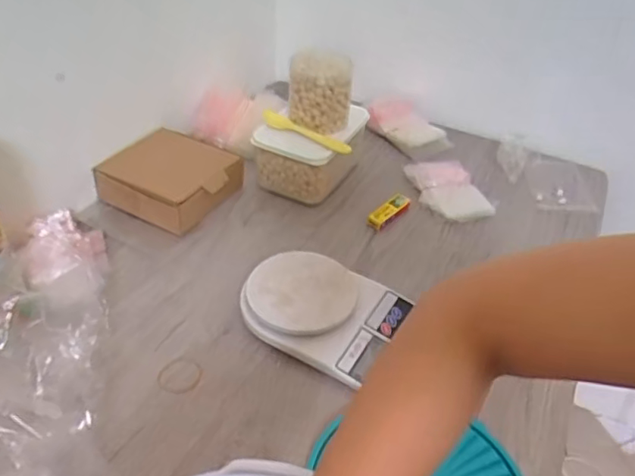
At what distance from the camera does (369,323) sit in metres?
0.66

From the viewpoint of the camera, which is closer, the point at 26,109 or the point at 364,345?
the point at 364,345

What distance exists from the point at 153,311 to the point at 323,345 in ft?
0.74

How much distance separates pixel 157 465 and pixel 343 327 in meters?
0.24

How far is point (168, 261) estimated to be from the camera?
2.449 feet

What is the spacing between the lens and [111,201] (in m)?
0.83

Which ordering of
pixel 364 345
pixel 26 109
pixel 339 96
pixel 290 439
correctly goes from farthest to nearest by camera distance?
pixel 26 109, pixel 339 96, pixel 364 345, pixel 290 439

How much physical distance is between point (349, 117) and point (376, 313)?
0.35 m

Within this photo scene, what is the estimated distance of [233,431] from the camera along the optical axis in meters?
0.57

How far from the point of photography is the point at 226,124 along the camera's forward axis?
101.7cm

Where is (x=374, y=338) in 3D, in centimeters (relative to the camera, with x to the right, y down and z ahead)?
(6.7, 11.7, 64.5)

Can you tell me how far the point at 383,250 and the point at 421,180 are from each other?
16.9cm

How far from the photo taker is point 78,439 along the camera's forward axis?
482 millimetres

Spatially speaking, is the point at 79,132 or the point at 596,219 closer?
the point at 596,219

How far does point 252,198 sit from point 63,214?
27.7cm

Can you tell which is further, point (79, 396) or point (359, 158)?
point (359, 158)

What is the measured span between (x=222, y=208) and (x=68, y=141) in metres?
0.39

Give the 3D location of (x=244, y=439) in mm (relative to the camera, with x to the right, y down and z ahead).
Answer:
(-75, 207, 570)

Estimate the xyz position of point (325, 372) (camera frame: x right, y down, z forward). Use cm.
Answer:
(0.9, 15.0, 61.6)

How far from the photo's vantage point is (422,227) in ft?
2.78

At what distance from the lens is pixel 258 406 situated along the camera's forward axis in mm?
592

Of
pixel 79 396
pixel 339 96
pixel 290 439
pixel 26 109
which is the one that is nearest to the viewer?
pixel 79 396

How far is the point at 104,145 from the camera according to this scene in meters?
1.06
